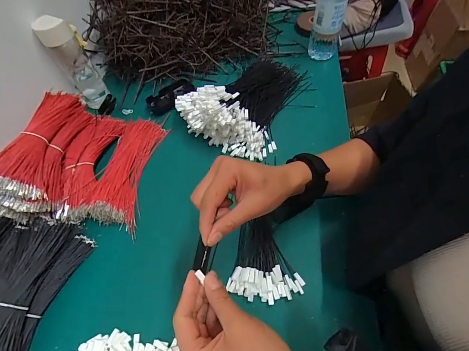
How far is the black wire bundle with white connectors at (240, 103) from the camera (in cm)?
53.9
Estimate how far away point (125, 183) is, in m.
0.474
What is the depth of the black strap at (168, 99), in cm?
59.7
